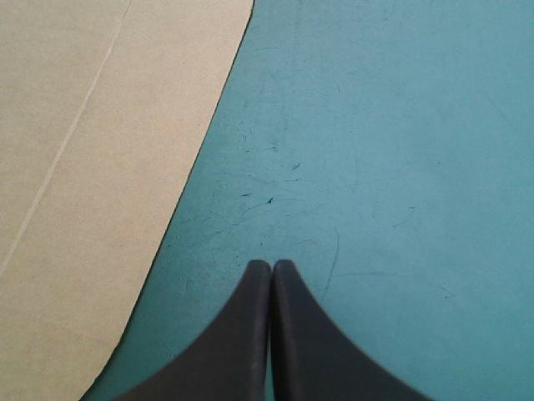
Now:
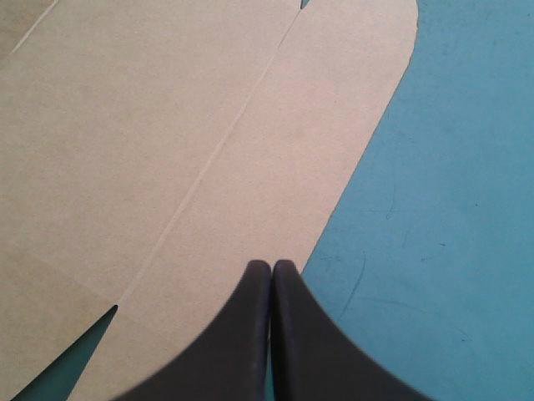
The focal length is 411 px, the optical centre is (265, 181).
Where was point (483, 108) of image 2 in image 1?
[431, 65]
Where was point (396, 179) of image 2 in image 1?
[357, 151]
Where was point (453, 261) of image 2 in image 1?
[424, 222]
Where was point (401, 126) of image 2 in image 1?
[353, 98]
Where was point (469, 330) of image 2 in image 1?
[450, 286]
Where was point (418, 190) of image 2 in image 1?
[379, 159]
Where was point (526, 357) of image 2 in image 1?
[511, 303]
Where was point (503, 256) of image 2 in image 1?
[472, 208]
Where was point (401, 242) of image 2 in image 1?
[371, 213]
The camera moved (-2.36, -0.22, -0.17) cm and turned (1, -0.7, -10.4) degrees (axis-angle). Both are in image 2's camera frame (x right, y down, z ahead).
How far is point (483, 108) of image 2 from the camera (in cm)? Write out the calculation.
In image 1: (431, 65)
Lens distortion: small
Corrected for the turn = (431, 65) rotated by (-1, 0.7, 10.4) degrees = (454, 104)
Shift in x = 454 - 483 = -29 px
Pixels from centre = 454 - 265 = 189 px
Depth = (focal length * move right - pixels from centre * move ahead) / shift = (411 * (-2.36) - 189 * (-0.17)) / (-29) = (-969.96 - (-32.13)) / (-29) = -937.83 / (-29) = 32.3 cm
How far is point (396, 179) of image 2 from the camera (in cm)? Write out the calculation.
In image 1: (357, 151)
Lens distortion: small
Corrected for the turn = (357, 151) rotated by (-1, 0.7, 10.4) degrees = (365, 176)
Shift in x = 365 - 396 = -31 px
Pixels from centre = 365 - 265 = 100 px
Depth = (focal length * move right - pixels from centre * move ahead) / shift = (411 * (-2.36) - 100 * (-0.17)) / (-31) = (-969.96 - (-17)) / (-31) = -952.96 / (-31) = 30.7 cm
